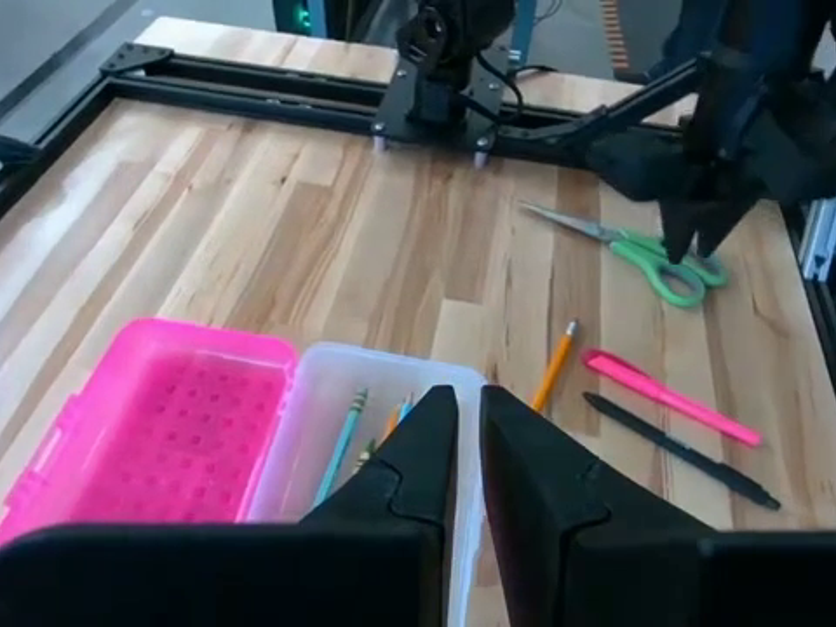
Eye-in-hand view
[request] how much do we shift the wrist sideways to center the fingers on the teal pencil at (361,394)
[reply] 2.2 in left, approximately.
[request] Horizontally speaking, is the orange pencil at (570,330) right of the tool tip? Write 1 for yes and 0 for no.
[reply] 1
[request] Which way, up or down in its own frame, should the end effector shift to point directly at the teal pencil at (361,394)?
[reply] In the tool frame, the vertical direction toward the teal pencil at (361,394) is down.
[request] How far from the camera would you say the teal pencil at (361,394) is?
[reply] About 16.5 in.
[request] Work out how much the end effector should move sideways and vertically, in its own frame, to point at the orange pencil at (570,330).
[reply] Move the gripper 4.4 in right and 4.5 in down.
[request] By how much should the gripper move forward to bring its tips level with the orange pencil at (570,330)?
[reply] Roughly 13.5 in ahead of the tips.
